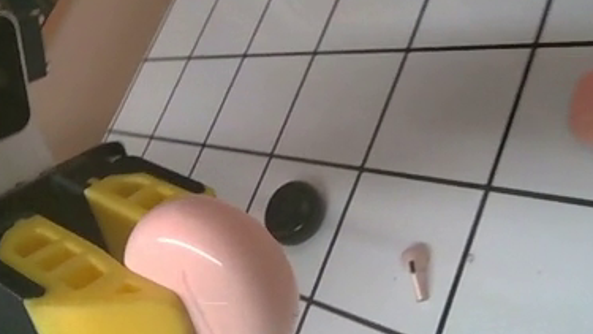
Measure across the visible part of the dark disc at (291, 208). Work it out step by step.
Physical size: about 4.6 cm
Edge pixels: (274, 191), (316, 233)
Size in pixels = sqrt((316 - 274)^2 + (233 - 191)^2) = 59 px
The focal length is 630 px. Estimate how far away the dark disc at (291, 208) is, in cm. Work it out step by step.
Depth = focal length * physical size / size in pixels = 630 * 4.6 / 59 = 49.1 cm
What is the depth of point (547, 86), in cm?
37.8
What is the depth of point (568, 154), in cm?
34.9
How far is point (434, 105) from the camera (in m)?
0.43
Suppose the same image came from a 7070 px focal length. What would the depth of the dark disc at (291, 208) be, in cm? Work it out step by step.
Depth = focal length * physical size / size in pixels = 7070 * 4.6 / 59 = 551.2 cm
